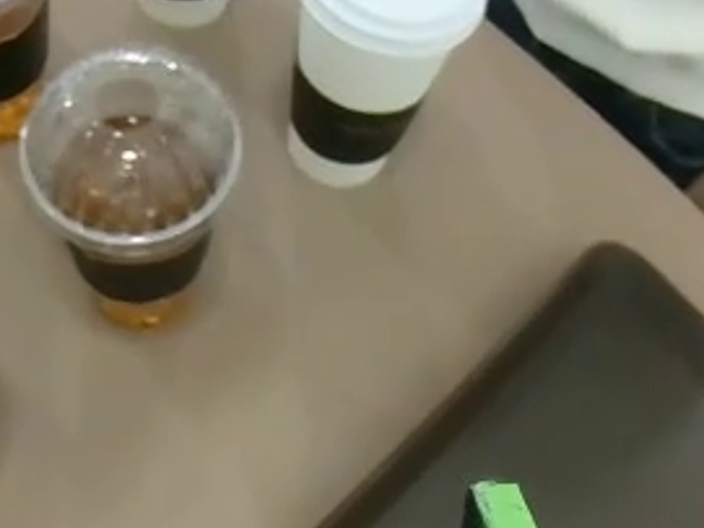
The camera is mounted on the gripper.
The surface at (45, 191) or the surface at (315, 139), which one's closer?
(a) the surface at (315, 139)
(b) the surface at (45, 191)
b
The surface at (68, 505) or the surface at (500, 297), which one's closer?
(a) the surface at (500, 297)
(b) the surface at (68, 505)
b
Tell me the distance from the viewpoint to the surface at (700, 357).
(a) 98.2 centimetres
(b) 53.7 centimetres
b
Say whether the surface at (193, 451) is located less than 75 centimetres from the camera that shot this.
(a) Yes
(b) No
a
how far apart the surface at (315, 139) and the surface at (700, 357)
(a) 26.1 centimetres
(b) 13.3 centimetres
a
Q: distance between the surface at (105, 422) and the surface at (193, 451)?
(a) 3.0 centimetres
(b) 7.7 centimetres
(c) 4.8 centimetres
c
